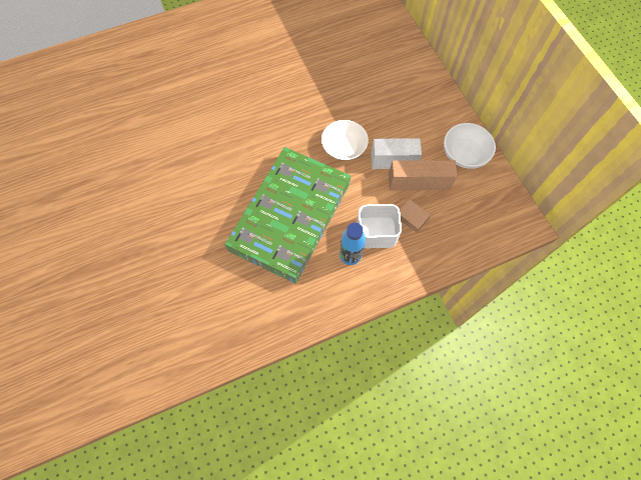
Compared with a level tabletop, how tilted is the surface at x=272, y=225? 0 deg
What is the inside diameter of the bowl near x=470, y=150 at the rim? 0.106 m
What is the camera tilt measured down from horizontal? 68 deg
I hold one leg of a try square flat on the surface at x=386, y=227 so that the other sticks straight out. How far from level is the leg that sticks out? 90 deg
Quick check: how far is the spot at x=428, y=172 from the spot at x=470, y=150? 0.159 m
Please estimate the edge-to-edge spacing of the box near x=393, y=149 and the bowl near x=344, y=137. 0.011 m
